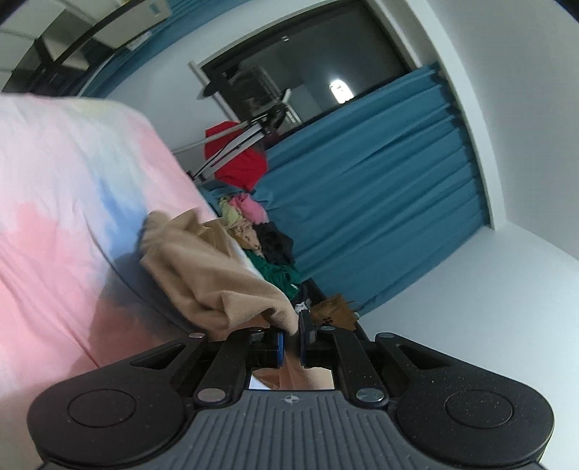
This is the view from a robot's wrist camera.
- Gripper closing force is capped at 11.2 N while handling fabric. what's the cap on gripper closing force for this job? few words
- 11.2 N max
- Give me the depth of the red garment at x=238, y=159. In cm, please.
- Roughly 136 cm
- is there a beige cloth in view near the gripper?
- Yes, there's a beige cloth right by the gripper.
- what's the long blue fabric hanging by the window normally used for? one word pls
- Shading
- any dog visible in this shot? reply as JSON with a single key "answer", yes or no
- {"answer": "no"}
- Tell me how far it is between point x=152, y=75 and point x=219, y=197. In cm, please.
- Roughly 101 cm
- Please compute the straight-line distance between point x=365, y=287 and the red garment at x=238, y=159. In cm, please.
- Roughly 151 cm
